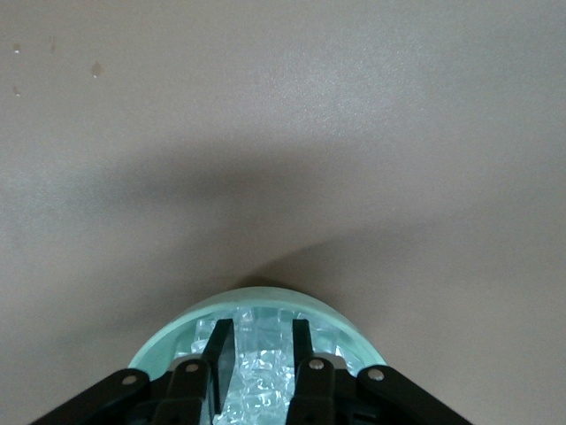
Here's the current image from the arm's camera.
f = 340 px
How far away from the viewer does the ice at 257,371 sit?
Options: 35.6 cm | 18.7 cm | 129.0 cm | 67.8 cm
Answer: 18.7 cm
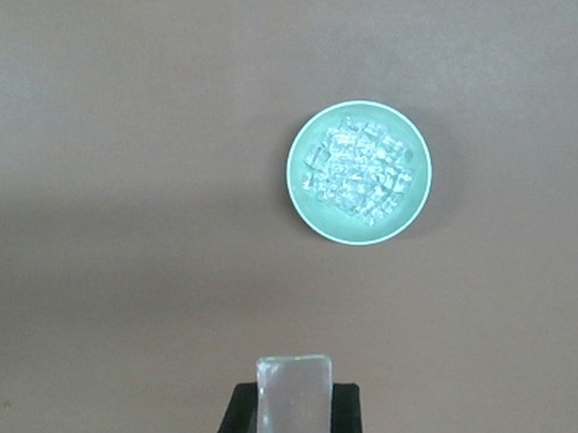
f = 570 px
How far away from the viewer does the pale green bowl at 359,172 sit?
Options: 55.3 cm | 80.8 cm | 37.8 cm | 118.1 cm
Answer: 55.3 cm
